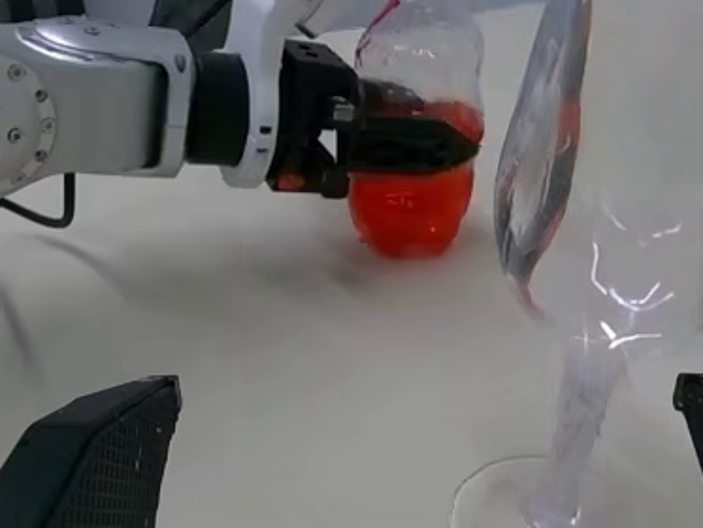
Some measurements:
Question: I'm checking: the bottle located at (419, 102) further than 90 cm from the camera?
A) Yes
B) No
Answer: B

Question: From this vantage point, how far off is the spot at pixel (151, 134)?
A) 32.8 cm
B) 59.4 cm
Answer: A

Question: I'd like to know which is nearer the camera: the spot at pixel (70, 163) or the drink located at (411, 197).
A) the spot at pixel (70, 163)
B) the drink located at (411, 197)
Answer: A

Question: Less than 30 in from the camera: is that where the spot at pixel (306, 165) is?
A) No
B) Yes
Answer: B

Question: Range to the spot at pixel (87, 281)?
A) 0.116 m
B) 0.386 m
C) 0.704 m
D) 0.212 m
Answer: B

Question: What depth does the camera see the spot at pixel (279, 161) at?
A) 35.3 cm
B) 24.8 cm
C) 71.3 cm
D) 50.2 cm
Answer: A

